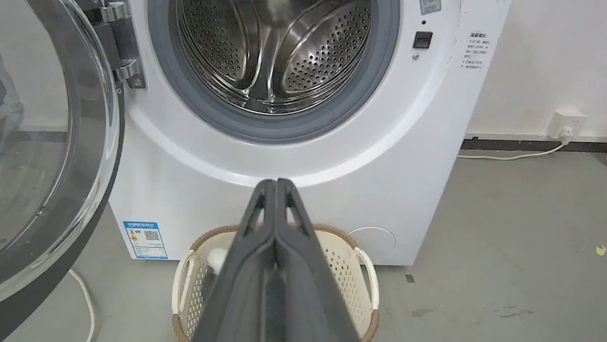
Q1. Distance to the surface at (337,231) exceeds distance to the surface at (49,144) by how much? Use cm.
A1. 27.0 cm.

Q2. Along the camera's depth axis, how much farther is the surface at (422,261) than the surface at (104,123)? Use cm.
A2. 43.3 cm.

Q3. For the surface at (37,249) and the surface at (576,135), which is farther from the camera?
A3. The surface at (576,135).

